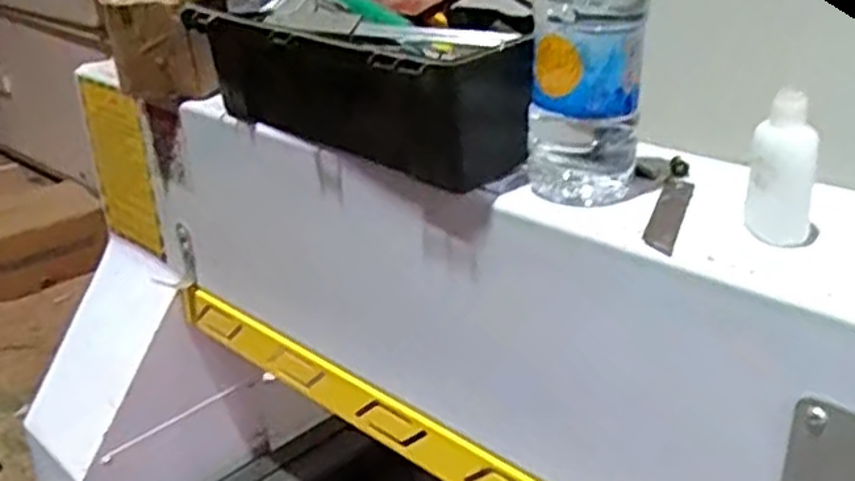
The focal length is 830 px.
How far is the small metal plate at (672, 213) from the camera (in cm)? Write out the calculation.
Edge pixels: (679, 179), (655, 249)
True span ≈ 4.2 cm
Span in pixels = √((679 − 655)² + (249 − 179)²) = 74 px
Depth = focal length × true span / span in pixels = 830 × 4.2 / 74 = 47.1 cm
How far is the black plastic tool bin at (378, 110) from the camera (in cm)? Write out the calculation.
Edge pixels: (181, 20), (533, 20)
True span ≈ 25.4 cm
Span in pixels = 533 − 181 = 352 px
Depth = focal length × true span / span in pixels = 830 × 25.4 / 352 = 59.9 cm
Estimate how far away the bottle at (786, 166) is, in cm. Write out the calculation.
Edge pixels: (790, 87), (774, 245)
True span ≈ 8.2 cm
Span in pixels = √((790 − 774)² + (245 − 87)²) = 159 px
Depth = focal length × true span / span in pixels = 830 × 8.2 / 159 = 42.8 cm
